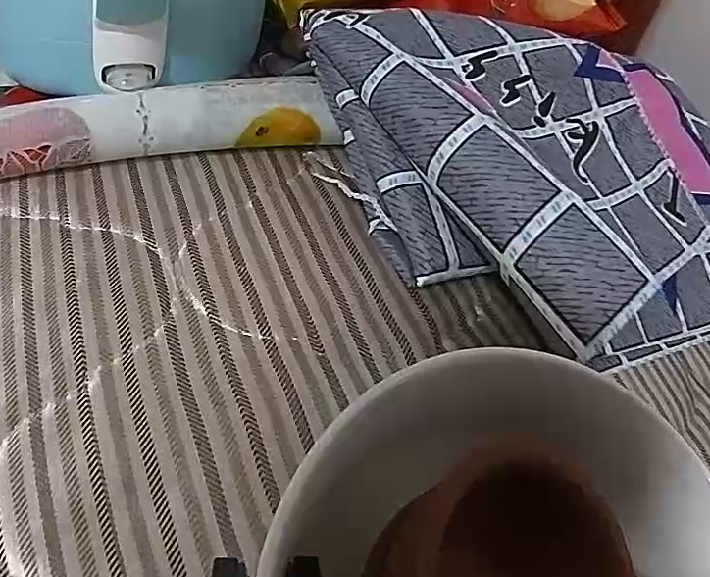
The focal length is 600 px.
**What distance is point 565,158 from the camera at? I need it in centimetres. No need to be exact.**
approx. 28 centimetres

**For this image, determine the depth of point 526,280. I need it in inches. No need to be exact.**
approx. 8 inches

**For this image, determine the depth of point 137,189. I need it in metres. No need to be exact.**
approx. 0.24 metres

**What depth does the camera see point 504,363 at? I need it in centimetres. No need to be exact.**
approx. 13 centimetres

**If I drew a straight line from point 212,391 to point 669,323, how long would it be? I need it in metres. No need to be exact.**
approx. 0.23 metres

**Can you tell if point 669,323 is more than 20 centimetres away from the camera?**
yes

